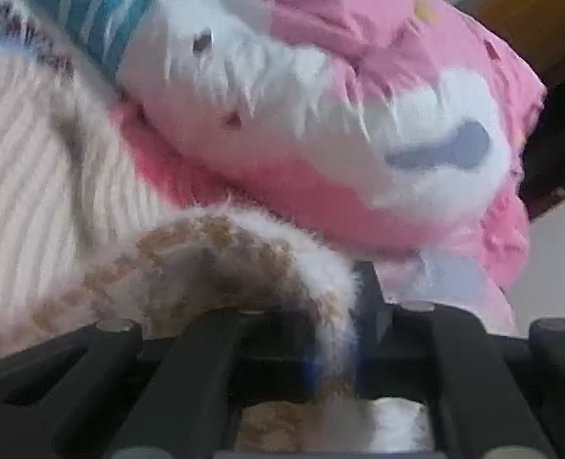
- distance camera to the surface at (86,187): 0.40 meters
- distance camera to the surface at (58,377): 0.09 meters
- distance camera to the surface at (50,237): 0.36 meters
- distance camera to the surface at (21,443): 0.07 meters
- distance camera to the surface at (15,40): 0.46 meters
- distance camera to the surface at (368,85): 0.57 meters
